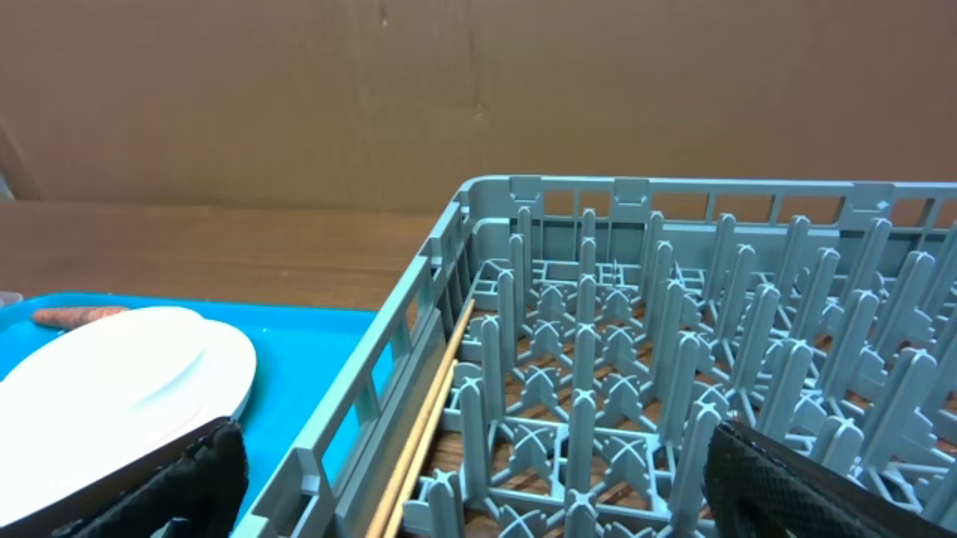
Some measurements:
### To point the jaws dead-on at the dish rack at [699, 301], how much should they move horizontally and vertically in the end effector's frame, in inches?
7.6 in to the right; 5.2 in down.

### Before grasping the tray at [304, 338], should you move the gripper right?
No.

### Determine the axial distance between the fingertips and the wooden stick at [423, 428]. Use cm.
15.6 cm.

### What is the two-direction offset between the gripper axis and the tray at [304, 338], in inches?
5.9 in to the left; 6.3 in down.

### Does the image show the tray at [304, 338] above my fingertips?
Yes.

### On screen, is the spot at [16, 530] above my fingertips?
No.

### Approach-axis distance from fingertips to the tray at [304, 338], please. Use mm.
282 mm.

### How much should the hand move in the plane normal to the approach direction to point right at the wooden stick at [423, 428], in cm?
3.2 cm to the left; 14.1 cm down.

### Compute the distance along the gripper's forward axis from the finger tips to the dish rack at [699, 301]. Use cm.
30.1 cm.

